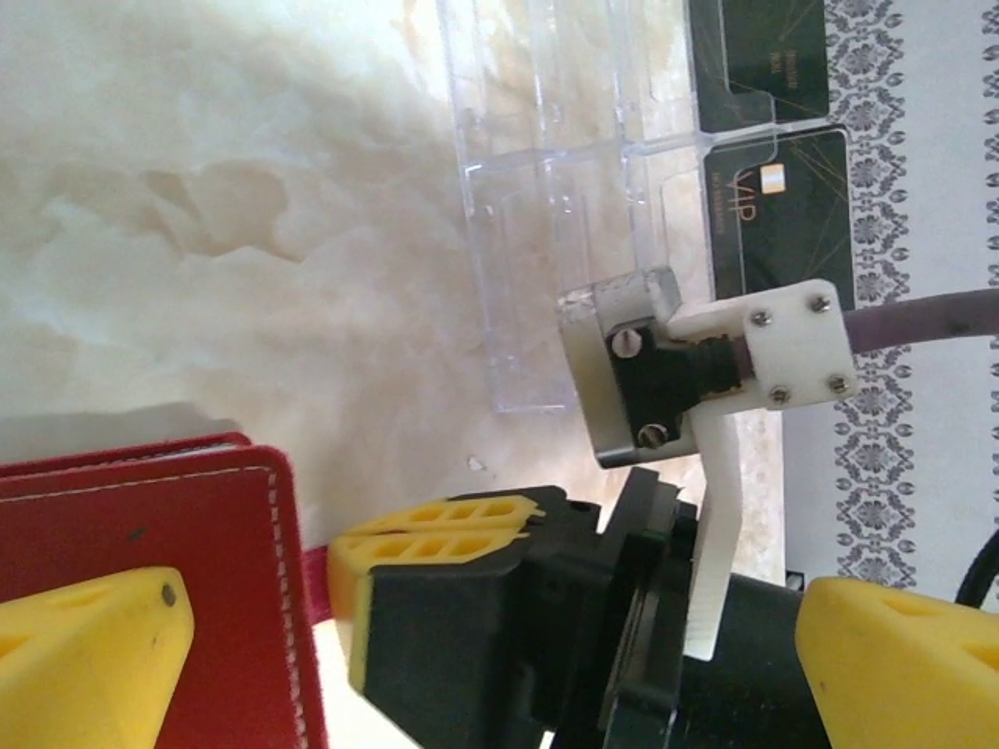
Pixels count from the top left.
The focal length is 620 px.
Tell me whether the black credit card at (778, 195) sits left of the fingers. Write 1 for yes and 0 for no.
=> 0
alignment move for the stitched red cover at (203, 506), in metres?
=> Left: 0.053 m and up: 0.002 m.
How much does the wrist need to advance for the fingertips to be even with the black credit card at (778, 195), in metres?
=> 0.191 m.
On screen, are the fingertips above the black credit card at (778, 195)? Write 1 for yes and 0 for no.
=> 0.
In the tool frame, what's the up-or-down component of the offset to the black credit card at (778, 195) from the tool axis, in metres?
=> Up: 0.030 m.
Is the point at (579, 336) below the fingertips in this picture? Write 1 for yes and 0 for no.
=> 0.
